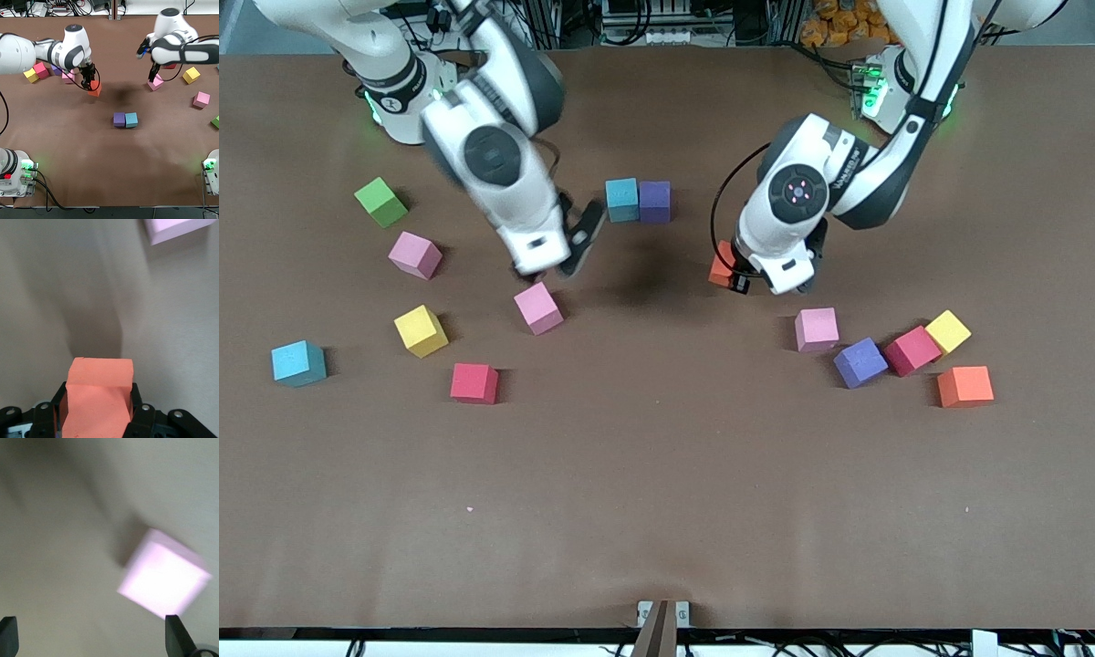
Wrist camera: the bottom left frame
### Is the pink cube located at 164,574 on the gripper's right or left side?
Right

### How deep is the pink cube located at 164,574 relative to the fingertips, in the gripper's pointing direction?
2.7 inches

